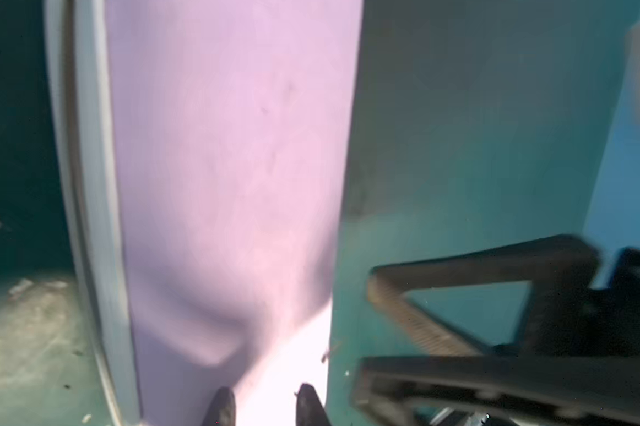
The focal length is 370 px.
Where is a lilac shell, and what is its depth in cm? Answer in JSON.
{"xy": [228, 82], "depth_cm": 8.1}
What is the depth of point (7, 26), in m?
0.095
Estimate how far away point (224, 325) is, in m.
0.098
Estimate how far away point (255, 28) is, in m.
0.082
